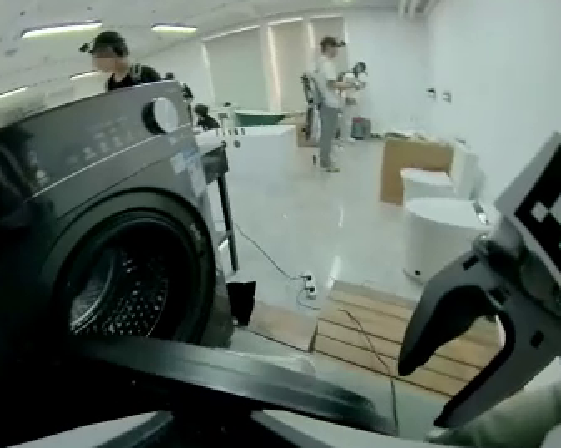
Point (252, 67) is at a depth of 5.69m.
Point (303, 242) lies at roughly 2.12m from the camera.
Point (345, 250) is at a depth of 2.02m.
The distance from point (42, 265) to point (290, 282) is 1.51m.
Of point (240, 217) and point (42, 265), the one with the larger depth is point (240, 217).
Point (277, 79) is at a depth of 5.70m.
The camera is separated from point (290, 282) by 1.66m.
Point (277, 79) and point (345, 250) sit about 5.09m from each other.
